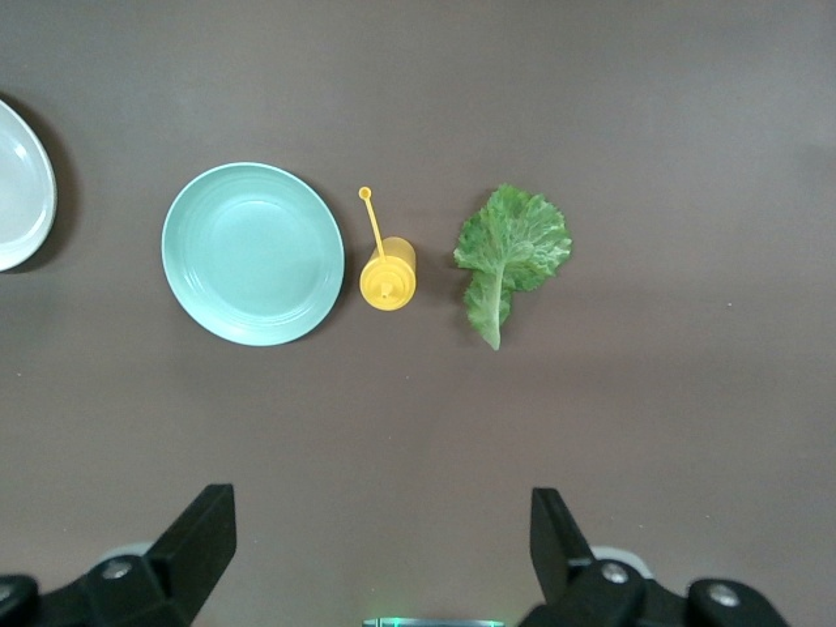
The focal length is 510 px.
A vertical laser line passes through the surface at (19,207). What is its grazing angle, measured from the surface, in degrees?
70
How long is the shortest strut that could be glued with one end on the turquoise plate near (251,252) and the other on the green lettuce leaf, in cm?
12
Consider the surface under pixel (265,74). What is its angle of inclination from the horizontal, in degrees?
0
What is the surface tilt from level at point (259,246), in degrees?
1
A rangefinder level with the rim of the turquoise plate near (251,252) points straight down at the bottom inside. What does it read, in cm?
2
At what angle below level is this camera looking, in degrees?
76
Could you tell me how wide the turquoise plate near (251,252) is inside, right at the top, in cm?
19
